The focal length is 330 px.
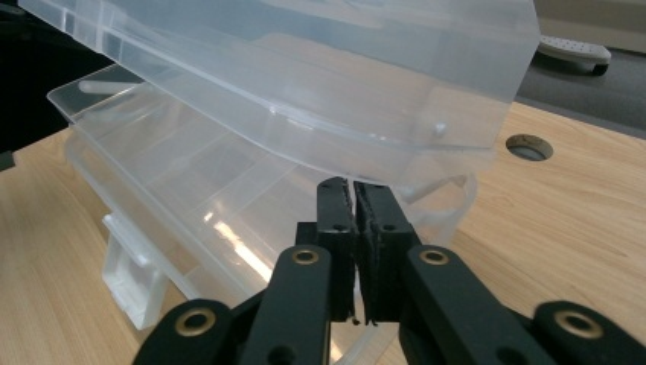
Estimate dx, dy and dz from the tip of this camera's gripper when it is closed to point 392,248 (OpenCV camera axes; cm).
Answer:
(0.8, 0.8, -3.3)

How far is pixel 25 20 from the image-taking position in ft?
0.822

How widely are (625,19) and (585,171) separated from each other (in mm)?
1058

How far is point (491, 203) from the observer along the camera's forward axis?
33.3 cm

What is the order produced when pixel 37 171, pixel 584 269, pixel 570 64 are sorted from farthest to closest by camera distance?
pixel 570 64 → pixel 37 171 → pixel 584 269

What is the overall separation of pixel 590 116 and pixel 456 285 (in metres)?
1.652

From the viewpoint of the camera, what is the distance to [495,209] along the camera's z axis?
12.86 inches

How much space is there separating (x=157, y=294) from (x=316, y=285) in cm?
19.3

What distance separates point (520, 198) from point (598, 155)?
0.392ft

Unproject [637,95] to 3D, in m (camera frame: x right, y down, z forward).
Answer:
(1.318, -0.369, 1.371)

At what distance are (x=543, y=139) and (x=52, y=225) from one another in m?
0.575

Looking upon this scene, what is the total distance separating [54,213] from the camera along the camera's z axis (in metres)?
0.379

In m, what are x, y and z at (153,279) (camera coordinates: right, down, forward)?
(-0.108, 0.062, 0.212)

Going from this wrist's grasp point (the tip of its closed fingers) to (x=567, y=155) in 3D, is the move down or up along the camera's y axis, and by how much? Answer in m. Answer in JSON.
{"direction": "up", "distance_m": 0.039}

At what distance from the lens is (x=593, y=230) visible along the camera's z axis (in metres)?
0.300

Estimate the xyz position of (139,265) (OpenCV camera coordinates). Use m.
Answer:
(-0.123, 0.055, 0.221)

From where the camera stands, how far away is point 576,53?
1.508 meters

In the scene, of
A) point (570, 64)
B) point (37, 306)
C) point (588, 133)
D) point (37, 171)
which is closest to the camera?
point (37, 306)

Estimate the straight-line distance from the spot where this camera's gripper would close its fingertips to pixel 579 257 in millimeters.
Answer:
279

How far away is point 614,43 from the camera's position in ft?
3.501

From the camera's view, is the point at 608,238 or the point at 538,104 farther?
the point at 538,104

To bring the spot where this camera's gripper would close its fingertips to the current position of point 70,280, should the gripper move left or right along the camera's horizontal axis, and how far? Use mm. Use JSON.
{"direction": "left", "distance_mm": 248}

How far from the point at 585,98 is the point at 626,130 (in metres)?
0.233

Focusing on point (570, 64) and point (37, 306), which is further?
point (570, 64)

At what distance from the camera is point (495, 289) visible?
27.0 cm

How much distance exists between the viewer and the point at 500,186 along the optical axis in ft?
1.139
